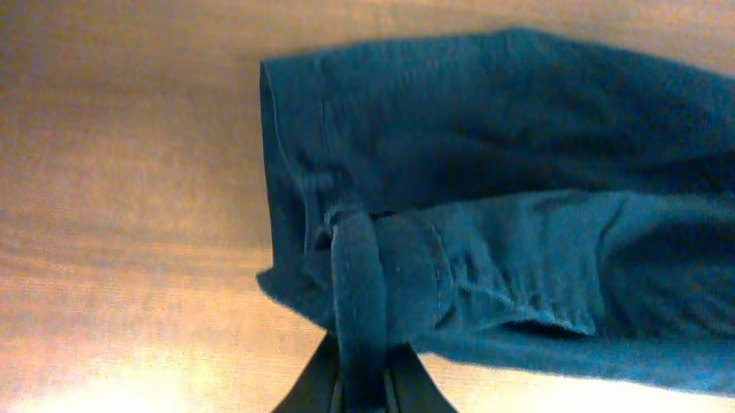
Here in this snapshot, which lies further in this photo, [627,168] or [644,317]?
[627,168]

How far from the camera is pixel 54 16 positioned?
332 millimetres

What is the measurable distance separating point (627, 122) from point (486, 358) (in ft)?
0.805

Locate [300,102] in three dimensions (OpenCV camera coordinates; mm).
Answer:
(-60, -92, 326)

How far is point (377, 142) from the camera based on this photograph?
0.322 m

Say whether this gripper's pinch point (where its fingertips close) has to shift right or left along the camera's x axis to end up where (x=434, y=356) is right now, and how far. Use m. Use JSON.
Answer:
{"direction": "right", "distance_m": 0.054}

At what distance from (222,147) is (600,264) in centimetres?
32.7

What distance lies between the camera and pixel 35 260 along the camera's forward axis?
29.5 cm

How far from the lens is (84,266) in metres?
0.297

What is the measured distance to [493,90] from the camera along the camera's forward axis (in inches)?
13.28

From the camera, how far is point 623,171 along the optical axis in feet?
1.056

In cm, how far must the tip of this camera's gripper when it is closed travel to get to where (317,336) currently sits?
21.9

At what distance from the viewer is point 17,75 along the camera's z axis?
321 mm

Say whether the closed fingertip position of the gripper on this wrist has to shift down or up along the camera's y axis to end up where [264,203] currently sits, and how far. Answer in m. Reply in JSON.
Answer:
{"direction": "up", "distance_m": 0.037}

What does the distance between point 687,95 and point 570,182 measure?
0.476 feet

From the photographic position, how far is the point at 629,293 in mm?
293

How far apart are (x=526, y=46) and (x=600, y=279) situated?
217mm

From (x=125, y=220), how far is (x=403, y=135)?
24.3 cm

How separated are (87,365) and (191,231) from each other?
0.126 m

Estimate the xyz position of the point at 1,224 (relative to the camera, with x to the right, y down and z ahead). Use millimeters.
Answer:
(-297, 14, 298)

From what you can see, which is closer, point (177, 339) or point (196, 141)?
point (177, 339)

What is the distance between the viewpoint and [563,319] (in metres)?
0.281

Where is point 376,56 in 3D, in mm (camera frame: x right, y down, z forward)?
(6, -138, 340)

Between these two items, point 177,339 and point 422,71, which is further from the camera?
point 422,71

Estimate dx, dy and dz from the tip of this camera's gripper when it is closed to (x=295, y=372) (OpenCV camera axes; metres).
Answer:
(-0.057, 0.097, 0.198)
